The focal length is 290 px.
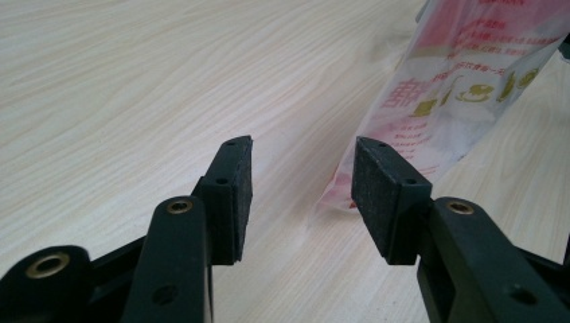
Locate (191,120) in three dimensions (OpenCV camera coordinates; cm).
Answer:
(-7.7, -3.4, 24.4)

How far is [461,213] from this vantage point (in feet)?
0.234

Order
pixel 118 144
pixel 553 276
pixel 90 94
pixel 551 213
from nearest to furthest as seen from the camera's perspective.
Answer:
pixel 553 276 < pixel 118 144 < pixel 90 94 < pixel 551 213

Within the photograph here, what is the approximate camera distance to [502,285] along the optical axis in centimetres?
5.1

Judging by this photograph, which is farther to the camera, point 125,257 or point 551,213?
point 551,213

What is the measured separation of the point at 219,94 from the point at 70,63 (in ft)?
0.434

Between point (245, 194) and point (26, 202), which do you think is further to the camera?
point (26, 202)

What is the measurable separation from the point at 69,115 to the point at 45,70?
0.188ft

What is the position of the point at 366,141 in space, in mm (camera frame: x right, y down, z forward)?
(30, -7, 107)

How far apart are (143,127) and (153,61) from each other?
80 millimetres

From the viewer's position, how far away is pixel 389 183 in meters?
0.082

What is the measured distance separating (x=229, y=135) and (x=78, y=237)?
0.124m

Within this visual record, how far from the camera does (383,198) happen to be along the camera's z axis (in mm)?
86

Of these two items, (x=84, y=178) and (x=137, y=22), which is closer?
(x=84, y=178)

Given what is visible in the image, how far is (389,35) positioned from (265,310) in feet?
1.166

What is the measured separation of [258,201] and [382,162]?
137mm

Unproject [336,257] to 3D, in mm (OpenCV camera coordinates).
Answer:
(37, 67, 202)

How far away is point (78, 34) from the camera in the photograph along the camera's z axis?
0.276 metres

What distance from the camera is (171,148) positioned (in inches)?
8.86

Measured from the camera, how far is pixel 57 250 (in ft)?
0.200

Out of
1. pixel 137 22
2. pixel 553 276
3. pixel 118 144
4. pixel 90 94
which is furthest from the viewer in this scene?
pixel 137 22

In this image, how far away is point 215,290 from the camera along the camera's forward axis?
0.581ft

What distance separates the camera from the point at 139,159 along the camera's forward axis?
21.5 centimetres
